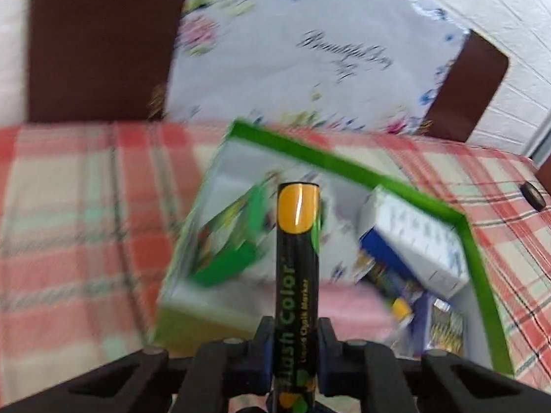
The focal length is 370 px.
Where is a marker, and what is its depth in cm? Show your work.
Position in the image: (299, 217)
Edge pixels: (276, 303), (317, 304)
Size in the image = sqrt((317 - 276)**2 + (304 - 303)**2) = 41 px
Physical size ~ 1.3 cm
Depth = focal length * physical size / size in the image = 370 * 1.3 / 41 = 11.7 cm
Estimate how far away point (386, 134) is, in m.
0.597
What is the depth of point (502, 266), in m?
0.465
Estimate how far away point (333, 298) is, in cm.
25.9
